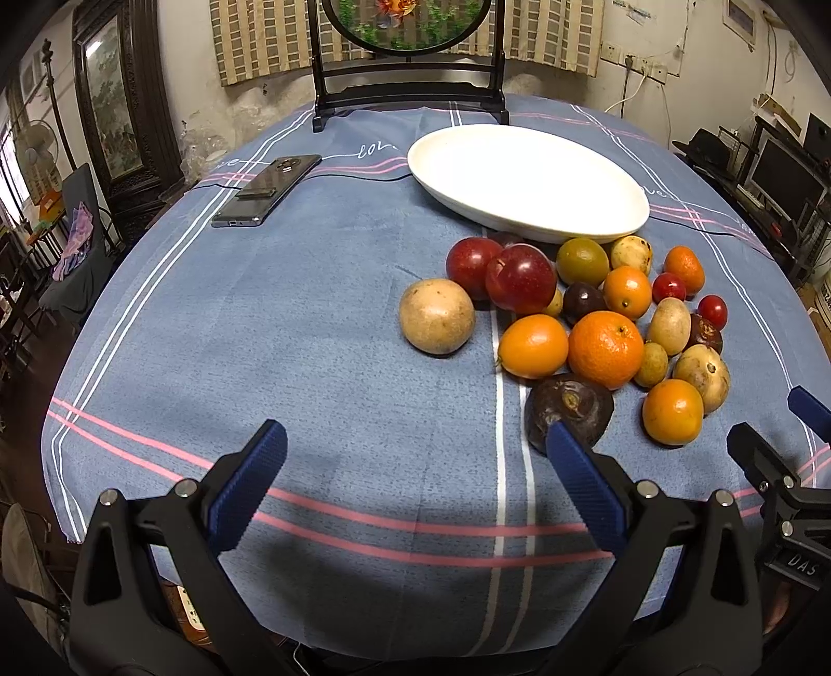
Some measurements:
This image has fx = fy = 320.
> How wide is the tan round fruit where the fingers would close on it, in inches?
1.7 inches
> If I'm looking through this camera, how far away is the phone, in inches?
12.0 inches
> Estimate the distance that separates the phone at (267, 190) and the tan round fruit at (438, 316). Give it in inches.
10.5 inches
